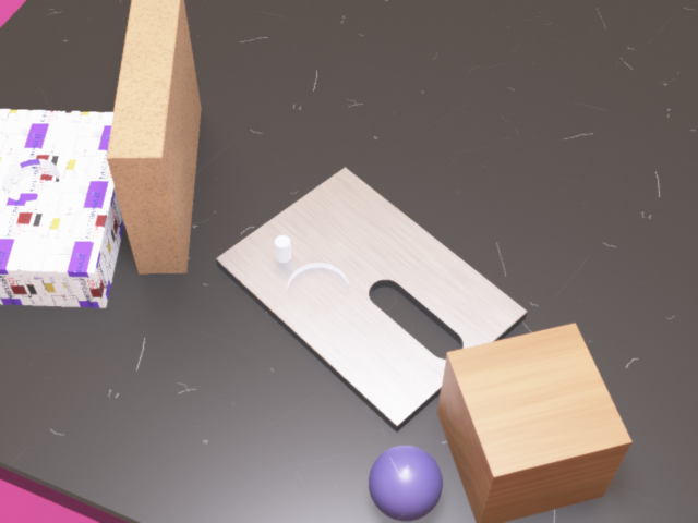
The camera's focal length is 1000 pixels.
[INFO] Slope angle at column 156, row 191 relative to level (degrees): 90
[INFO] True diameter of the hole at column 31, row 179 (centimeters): 3.9
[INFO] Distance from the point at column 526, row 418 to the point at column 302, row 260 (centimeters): 20.9
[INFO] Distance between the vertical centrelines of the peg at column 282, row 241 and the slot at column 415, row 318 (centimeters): 10.2
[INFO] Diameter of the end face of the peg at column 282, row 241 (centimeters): 1.0
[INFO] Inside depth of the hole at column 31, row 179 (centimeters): 1.6
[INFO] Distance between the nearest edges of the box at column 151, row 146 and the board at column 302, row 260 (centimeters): 2.0
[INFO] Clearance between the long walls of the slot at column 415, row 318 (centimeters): 2.3
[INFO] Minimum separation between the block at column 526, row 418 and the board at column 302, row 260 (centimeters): 0.8
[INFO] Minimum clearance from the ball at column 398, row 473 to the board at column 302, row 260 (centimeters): 2.3
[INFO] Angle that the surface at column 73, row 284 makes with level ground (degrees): 90
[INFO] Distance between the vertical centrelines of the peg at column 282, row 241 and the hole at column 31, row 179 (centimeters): 17.8
